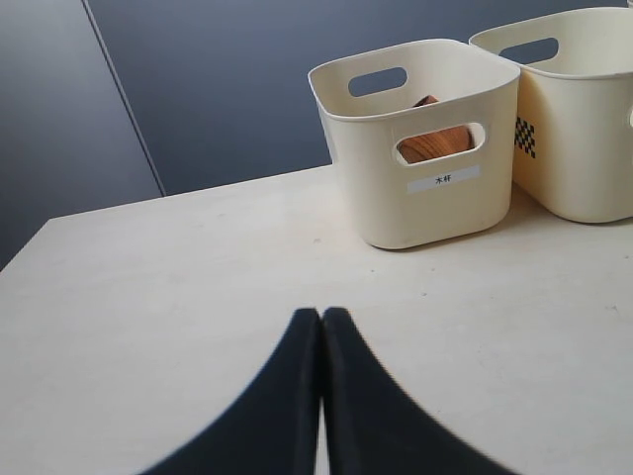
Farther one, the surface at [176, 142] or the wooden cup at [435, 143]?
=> surface at [176, 142]
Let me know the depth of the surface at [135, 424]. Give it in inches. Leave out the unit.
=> 14.7
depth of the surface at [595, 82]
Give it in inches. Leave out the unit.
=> 16.1
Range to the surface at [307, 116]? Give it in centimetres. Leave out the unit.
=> 107.9
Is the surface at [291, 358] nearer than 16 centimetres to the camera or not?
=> yes
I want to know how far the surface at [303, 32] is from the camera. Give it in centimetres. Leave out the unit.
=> 99.5
